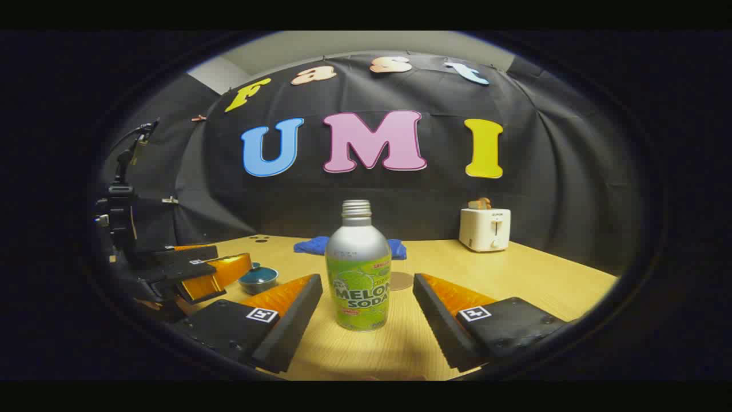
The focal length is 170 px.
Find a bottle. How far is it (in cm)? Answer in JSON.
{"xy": [357, 249], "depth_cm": 15.1}
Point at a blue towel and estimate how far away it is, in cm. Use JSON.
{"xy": [313, 246], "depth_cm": 51.4}
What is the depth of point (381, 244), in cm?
16.3
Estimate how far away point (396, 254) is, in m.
0.467
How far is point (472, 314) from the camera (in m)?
0.064
